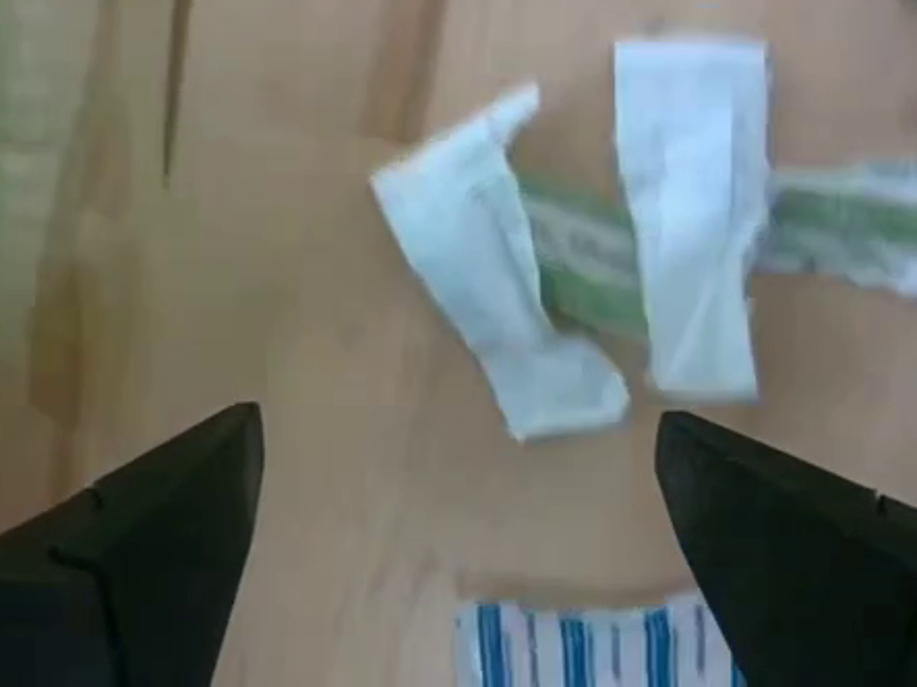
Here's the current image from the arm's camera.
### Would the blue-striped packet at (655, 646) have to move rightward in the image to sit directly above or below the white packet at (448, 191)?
no

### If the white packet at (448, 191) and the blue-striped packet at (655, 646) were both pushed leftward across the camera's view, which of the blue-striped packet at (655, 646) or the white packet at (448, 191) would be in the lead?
the white packet

